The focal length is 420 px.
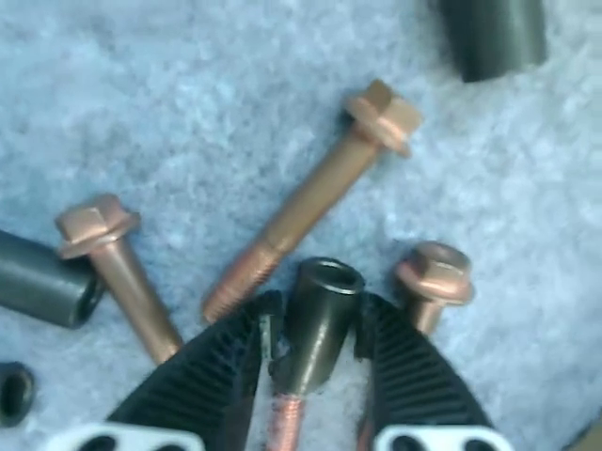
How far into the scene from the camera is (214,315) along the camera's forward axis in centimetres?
11.6

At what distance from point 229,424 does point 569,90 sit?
108mm

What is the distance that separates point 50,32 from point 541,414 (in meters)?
0.172

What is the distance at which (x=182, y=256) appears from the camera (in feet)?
0.377

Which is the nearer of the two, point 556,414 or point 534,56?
point 534,56

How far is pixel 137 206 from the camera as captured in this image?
4.34 inches

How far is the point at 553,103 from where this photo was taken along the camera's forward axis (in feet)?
0.341

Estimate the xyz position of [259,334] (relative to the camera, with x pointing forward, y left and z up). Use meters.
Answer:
(0.107, 0.013, -0.027)

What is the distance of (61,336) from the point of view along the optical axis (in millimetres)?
122

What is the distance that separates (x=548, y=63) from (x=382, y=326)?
0.074 meters

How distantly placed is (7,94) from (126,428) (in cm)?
8.3

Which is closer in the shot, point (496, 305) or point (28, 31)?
point (28, 31)

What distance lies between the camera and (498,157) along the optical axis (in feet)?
0.354

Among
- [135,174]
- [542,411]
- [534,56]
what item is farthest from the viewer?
[542,411]

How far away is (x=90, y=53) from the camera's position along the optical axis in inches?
3.88

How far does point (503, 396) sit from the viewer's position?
13.1 cm

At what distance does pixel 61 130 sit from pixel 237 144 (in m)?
0.043

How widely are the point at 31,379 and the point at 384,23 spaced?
0.454 ft

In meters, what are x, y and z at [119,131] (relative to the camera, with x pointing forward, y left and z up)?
(0.104, 0.047, 0.023)

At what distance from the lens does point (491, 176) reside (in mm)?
109

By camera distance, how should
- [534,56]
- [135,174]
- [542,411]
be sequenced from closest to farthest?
[534,56], [135,174], [542,411]

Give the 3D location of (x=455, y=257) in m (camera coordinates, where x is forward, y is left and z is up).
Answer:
(0.105, -0.036, -0.008)

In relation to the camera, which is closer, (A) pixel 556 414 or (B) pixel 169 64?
(B) pixel 169 64
